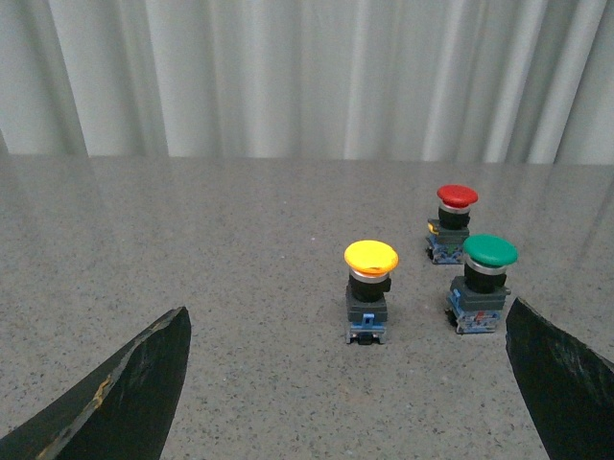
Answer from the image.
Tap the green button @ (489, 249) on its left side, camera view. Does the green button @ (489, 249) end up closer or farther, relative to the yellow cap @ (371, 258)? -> Farther
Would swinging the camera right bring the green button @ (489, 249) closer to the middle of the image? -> Yes
